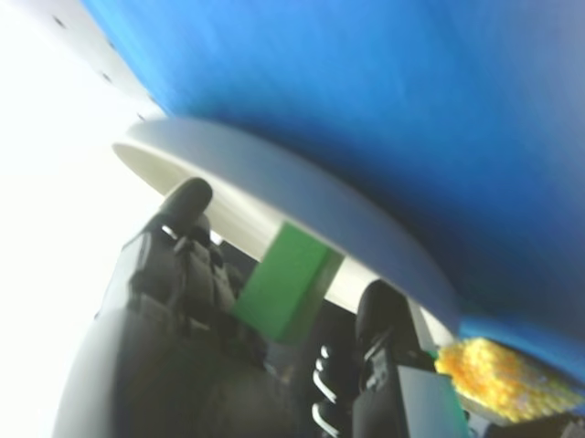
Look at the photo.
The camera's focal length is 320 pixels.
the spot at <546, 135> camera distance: 5.3 cm
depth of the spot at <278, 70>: 7.7 cm
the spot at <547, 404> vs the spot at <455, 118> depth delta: 12.1 cm
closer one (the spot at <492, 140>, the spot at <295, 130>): The spot at <492, 140>
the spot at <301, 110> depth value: 8.6 cm
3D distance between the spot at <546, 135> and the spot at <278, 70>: 5.9 cm
